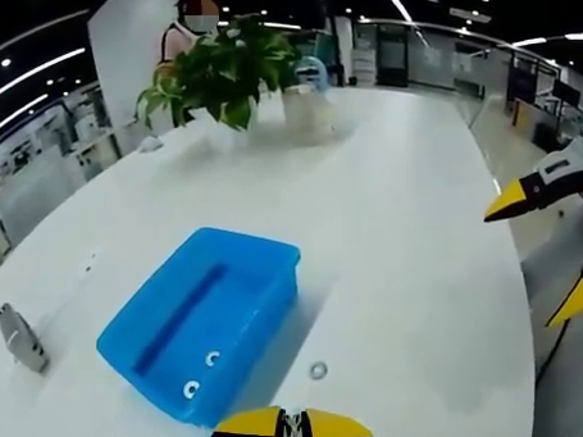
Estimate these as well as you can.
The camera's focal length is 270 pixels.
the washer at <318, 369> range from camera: 19 centimetres
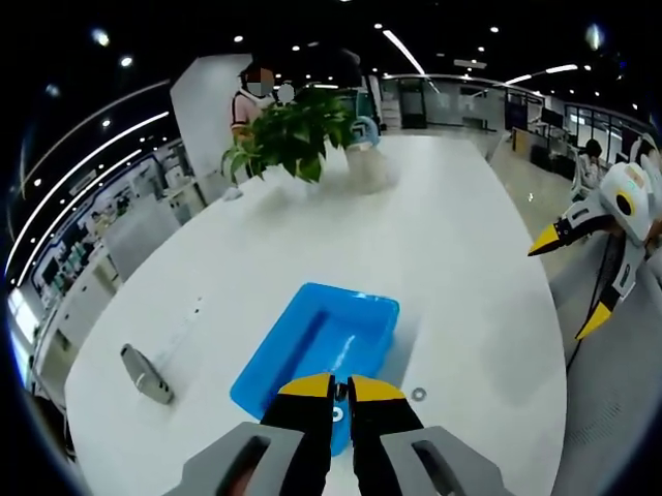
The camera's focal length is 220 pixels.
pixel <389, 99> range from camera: 454 centimetres
